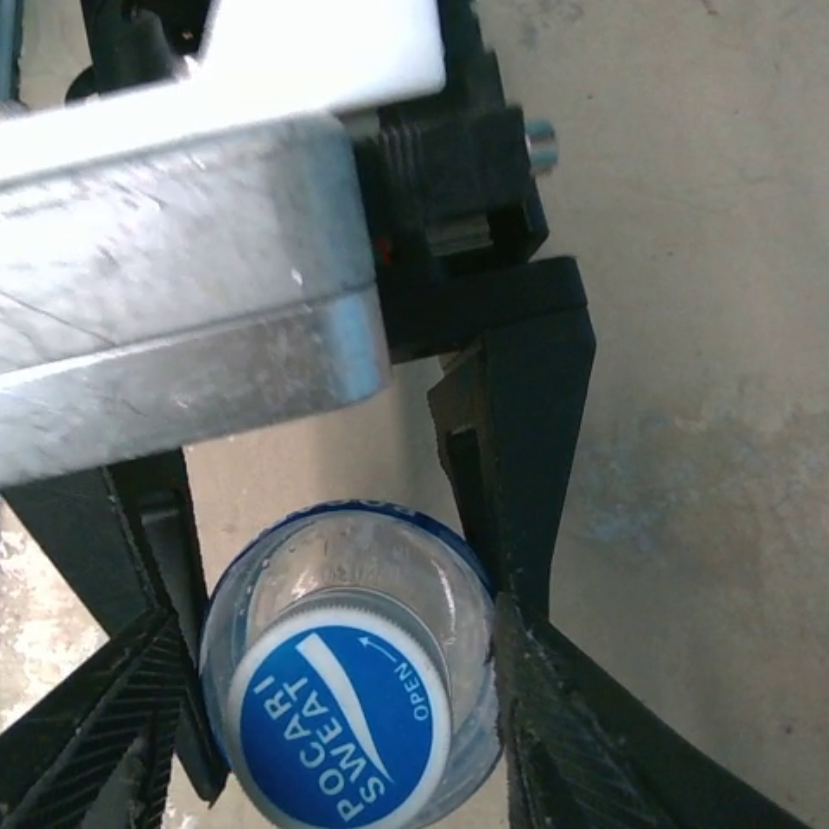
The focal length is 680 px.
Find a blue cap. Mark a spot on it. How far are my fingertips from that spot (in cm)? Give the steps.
Where the fingertips would meet: at (335, 641), depth: about 9.6 cm
Blue cap: at (337, 738), depth: about 8.8 cm
Ahead = object depth - fingertip depth = 8.8 - 9.6 = -0.8 cm
Right of the fingertips: about 0.0 cm
Down from the fingertips: about 1.0 cm
Total distance = sqrt(ahead^2 + right^2 + down^2) = sqrt((-0.8)^2 + 0.0^2 + 1.0^2) = 1.3 cm
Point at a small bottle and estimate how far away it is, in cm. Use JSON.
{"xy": [349, 669], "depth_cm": 8.8}
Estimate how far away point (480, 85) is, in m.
0.060
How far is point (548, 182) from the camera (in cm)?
33.4
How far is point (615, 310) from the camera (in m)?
0.315
